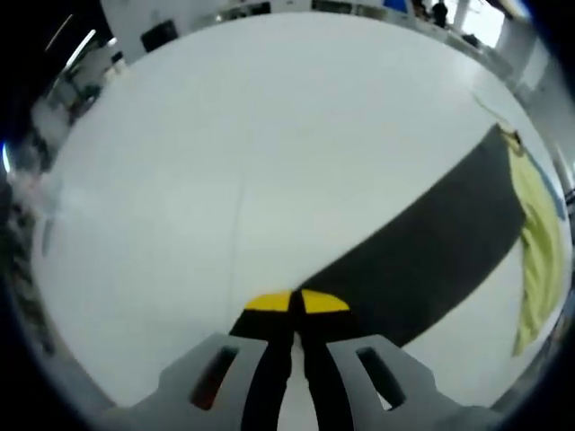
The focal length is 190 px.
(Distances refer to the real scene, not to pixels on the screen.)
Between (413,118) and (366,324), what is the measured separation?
22.2 centimetres

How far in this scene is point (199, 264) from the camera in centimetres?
13.1

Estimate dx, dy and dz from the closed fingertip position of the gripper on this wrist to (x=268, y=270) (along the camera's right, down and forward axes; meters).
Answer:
(-0.016, -0.008, 0.004)

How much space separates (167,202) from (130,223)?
0.059m

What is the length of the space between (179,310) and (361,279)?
143mm

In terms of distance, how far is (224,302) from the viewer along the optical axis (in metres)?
0.121

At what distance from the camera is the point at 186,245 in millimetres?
137

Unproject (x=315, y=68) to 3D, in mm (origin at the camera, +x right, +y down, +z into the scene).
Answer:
(31, -204, 219)

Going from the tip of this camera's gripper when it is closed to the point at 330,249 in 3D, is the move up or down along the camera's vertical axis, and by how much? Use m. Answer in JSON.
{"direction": "up", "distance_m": 0.023}

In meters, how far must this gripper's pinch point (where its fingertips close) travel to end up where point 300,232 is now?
0.038

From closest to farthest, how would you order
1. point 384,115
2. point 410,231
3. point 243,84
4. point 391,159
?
point 410,231 → point 391,159 → point 384,115 → point 243,84

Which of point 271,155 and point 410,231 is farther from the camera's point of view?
point 271,155

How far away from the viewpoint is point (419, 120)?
6.91 inches

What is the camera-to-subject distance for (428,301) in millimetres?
108

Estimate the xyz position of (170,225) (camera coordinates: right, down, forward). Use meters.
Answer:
(-0.111, 0.014, 0.144)

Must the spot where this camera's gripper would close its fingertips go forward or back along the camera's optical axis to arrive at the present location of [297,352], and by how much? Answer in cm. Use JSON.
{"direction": "back", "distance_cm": 2.0}

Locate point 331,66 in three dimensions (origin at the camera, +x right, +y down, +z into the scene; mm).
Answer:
(55, -213, 221)

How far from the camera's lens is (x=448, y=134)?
0.168 meters

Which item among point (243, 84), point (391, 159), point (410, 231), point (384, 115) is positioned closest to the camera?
point (410, 231)

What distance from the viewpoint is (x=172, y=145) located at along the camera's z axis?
7.11 inches

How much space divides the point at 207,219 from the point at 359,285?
0.414ft

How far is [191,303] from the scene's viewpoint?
120 millimetres

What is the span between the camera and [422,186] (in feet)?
0.473

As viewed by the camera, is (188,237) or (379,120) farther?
(379,120)

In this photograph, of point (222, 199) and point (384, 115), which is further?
point (384, 115)

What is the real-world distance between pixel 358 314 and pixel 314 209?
0.083 m

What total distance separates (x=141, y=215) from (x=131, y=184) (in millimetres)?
56
